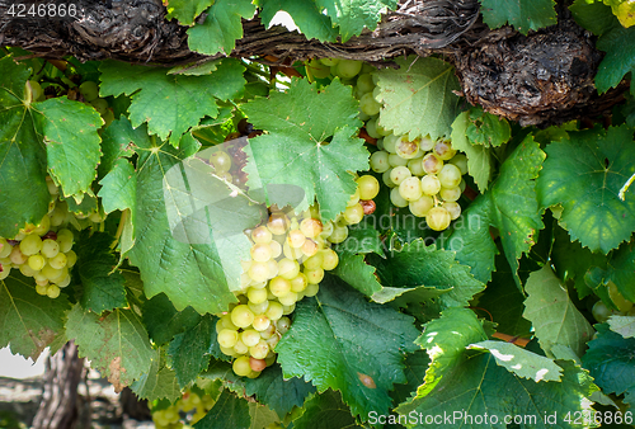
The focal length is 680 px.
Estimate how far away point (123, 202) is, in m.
0.466
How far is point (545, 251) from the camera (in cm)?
57.1
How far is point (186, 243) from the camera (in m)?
0.490
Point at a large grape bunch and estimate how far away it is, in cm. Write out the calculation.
Pixel: (401, 155)
Edge pixels: (329, 59), (456, 217)
Apparent span = sqrt((456 - 329)**2 + (217 - 59)**2) = 203 px
Physical span ~ 16.0 cm
Depth = focal length * physical span / apparent span = 680 * 16.0 / 203 = 53.6 cm
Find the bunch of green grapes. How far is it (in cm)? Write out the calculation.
Pixel: (97, 100)
Edge pixels: (83, 83), (111, 122)
Apparent span = sqrt((111 - 83)**2 + (122 - 83)**2) = 48 px
Physical span ~ 3.7 cm
Depth = focal length * physical span / apparent span = 680 * 3.7 / 48 = 52.4 cm
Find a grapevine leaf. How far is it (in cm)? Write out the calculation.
Pixel: (175, 248)
Edge pixels: (163, 144), (208, 311)
Apparent span = sqrt((208 - 163)**2 + (311 - 144)**2) = 173 px
Physical span ~ 12.6 cm
Depth = focal length * physical span / apparent span = 680 * 12.6 / 173 = 49.5 cm
